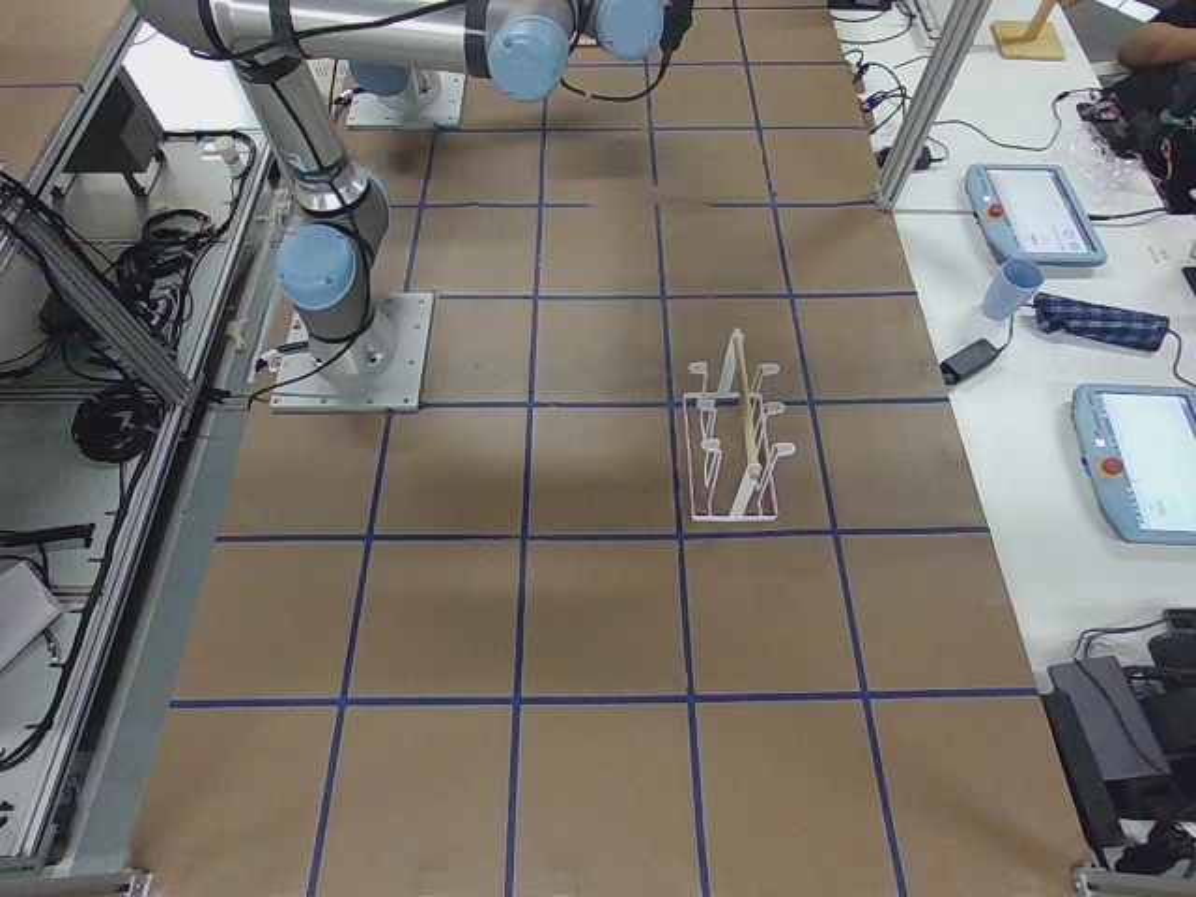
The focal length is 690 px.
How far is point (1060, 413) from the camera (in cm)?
125.2
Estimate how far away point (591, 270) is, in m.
1.332
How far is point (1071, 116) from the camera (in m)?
1.666
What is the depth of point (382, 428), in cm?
115.8
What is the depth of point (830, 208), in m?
1.404
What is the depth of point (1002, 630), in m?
0.982
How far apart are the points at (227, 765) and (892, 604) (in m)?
0.940
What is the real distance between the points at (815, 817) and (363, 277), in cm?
99.6
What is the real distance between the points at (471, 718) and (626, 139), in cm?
121.2
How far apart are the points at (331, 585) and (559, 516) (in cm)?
35.4
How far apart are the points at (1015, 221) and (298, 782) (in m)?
1.653
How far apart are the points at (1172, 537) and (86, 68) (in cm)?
240.9
